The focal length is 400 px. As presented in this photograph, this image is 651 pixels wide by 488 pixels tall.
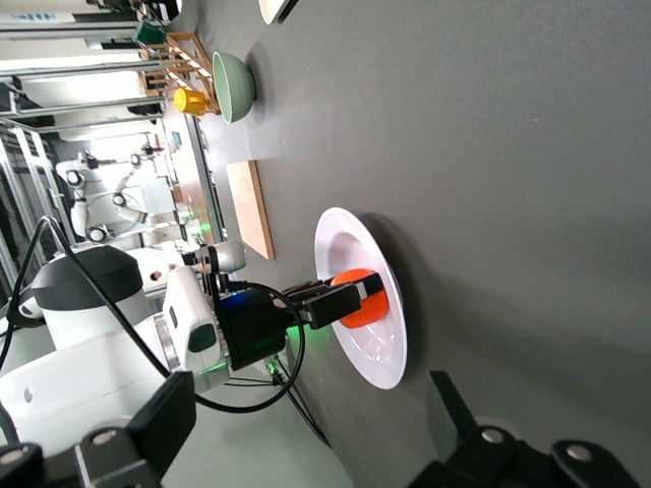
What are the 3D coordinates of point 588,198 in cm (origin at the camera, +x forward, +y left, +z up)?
(21.4, -14.2, 2.6)

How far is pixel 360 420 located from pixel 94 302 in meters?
0.469

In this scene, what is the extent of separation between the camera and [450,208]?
1.052ft

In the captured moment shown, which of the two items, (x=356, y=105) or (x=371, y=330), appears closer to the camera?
(x=356, y=105)

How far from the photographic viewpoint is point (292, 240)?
30.04 inches

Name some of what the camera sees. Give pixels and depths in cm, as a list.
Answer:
- plate (340,229): 47.1 cm
- orange (364,302): 43.0 cm

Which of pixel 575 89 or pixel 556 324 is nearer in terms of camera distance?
pixel 575 89

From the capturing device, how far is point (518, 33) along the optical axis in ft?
0.750

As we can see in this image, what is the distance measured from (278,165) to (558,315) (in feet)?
1.877

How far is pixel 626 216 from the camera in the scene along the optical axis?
0.198 meters

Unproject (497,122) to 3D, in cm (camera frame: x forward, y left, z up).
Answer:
(25.7, -11.1, 8.1)

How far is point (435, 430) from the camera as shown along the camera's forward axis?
13.3 centimetres

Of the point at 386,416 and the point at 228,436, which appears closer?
the point at 386,416

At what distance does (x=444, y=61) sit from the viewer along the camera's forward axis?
28.7cm

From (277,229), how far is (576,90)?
0.692m

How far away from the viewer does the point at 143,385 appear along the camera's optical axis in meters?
0.323

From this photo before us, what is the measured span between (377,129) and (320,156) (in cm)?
15.8

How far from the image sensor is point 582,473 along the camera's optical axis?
0.089 metres
